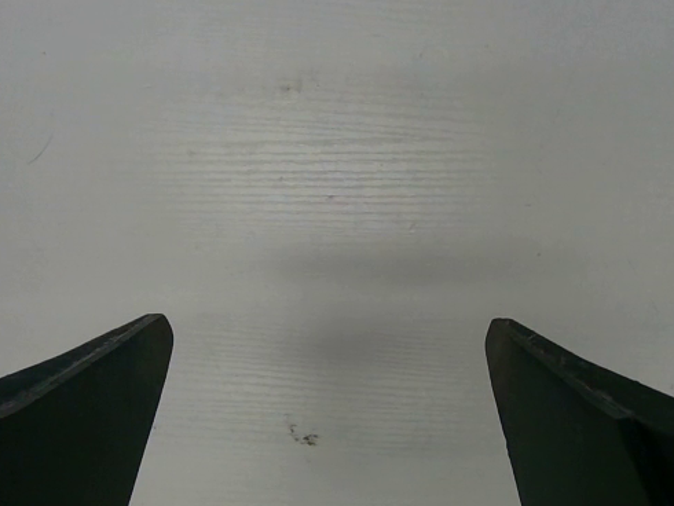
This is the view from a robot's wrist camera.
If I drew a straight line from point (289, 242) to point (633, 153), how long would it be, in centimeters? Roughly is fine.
Looks like 18 centimetres.
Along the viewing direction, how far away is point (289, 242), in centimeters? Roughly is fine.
Depth: 28 centimetres.
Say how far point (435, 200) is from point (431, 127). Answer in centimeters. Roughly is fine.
4 centimetres
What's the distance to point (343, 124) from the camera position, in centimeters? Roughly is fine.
About 28 centimetres.
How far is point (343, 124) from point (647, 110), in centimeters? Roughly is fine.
It's about 16 centimetres.
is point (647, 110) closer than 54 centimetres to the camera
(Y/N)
Y.
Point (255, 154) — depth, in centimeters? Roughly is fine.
28 centimetres.
